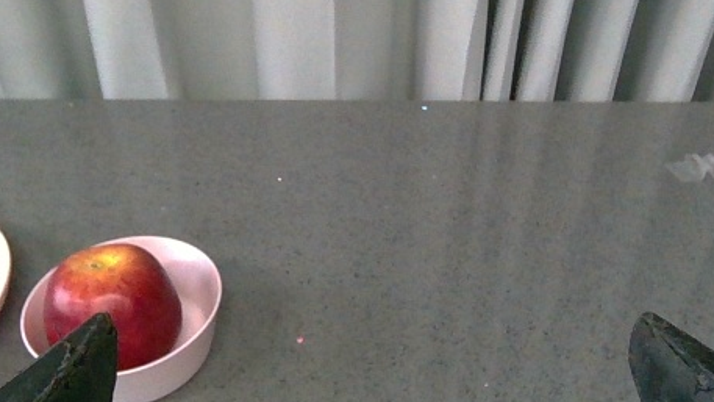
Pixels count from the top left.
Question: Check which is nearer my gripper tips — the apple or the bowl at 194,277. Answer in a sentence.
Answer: Pretty sure it's the apple.

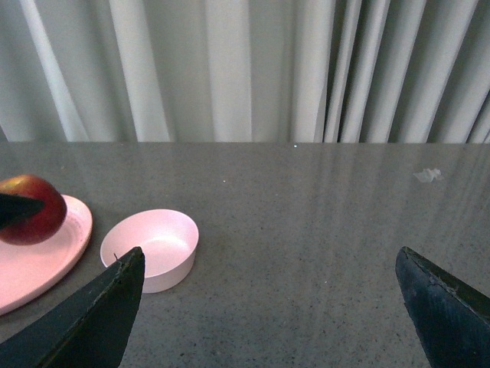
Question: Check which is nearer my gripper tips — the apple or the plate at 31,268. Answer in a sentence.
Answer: Pretty sure it's the apple.

